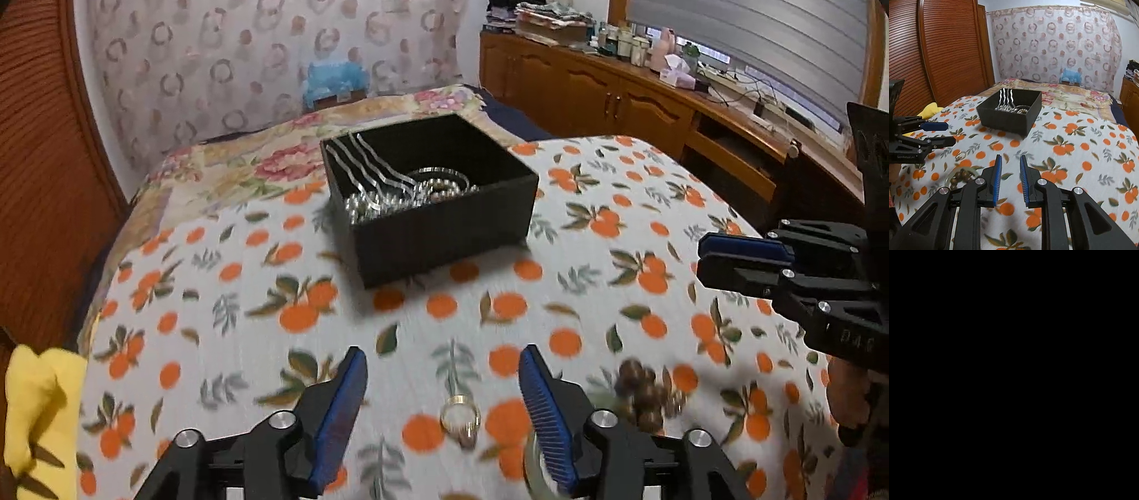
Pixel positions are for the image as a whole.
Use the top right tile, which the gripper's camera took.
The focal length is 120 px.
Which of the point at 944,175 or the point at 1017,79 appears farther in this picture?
the point at 1017,79

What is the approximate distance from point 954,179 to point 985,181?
6.03 inches

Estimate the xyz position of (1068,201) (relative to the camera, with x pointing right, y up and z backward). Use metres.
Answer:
(0.037, -0.051, -0.062)

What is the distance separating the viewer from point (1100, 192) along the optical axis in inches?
5.12

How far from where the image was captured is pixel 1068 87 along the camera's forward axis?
4.024ft

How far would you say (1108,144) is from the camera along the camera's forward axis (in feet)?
0.665

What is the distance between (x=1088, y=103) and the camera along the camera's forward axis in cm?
95.1

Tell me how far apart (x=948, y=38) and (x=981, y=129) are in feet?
3.436

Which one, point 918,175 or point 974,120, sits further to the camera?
point 974,120

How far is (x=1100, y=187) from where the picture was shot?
137 mm

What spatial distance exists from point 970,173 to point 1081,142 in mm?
232

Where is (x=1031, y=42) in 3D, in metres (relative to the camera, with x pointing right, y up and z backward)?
(0.307, 1.439, -1.684)

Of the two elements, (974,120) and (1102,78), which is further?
(1102,78)

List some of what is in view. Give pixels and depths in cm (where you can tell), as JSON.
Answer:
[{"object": "slatted wardrobe", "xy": [915, 57]}, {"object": "ring", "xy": [960, 155]}, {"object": "beads", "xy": [963, 176], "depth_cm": 18.8}, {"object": "floral bed", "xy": [1069, 92], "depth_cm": 115.4}]

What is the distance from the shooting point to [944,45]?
73.0 centimetres

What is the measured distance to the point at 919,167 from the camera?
0.203m

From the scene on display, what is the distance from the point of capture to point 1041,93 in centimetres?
30.2

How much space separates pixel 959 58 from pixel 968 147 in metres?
1.072
